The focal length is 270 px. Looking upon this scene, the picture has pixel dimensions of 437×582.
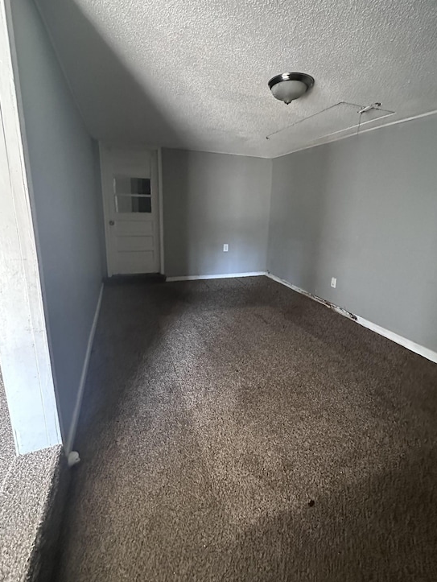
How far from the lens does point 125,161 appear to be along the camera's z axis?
12.3ft

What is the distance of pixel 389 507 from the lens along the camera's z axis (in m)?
1.16

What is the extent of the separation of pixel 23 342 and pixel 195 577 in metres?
0.98

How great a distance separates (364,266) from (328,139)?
1.52 meters

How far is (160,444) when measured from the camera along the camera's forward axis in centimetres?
141

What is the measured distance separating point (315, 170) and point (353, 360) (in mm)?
2352

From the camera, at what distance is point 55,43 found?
4.33 ft

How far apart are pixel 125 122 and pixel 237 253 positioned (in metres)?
2.47

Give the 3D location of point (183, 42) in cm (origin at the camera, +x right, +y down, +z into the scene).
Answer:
(-18, -128, 129)

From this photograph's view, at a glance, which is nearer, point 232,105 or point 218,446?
point 218,446

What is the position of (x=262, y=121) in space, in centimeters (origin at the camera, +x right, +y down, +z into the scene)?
(43, -164, 246)

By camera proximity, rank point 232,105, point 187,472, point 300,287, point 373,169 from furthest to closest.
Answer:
point 300,287 → point 373,169 → point 232,105 → point 187,472

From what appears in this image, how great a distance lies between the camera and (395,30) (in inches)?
44.4

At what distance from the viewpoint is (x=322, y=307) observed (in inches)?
128

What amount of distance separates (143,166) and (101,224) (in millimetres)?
1056

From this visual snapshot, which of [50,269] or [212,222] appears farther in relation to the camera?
[212,222]

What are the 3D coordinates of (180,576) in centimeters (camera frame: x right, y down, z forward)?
(-12, 92, 94)

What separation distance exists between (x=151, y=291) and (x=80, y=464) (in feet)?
8.33

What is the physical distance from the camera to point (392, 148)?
2.34m

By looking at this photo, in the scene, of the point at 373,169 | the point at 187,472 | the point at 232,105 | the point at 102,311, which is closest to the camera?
the point at 187,472

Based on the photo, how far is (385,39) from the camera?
3.93 feet

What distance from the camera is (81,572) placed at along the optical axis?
945 mm

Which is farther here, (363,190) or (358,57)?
(363,190)
